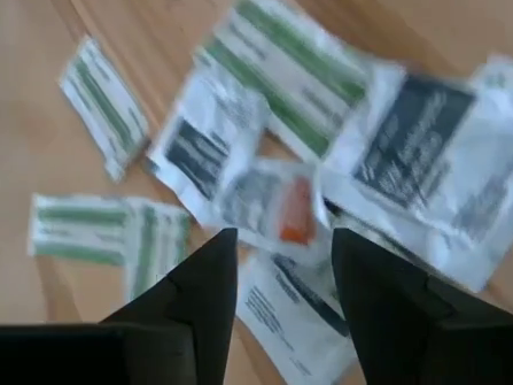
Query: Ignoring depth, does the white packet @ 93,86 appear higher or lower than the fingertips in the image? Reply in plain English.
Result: The white packet @ 93,86 is higher in the image.
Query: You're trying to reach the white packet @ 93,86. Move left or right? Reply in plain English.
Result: Left, that's it.
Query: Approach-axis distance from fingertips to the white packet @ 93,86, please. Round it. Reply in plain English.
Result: 4 inches more.
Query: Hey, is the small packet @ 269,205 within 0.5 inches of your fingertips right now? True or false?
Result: False
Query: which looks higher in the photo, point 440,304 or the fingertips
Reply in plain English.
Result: The fingertips are higher in the photo.
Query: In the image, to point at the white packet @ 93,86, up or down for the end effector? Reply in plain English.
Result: Up, as the camera sees it.
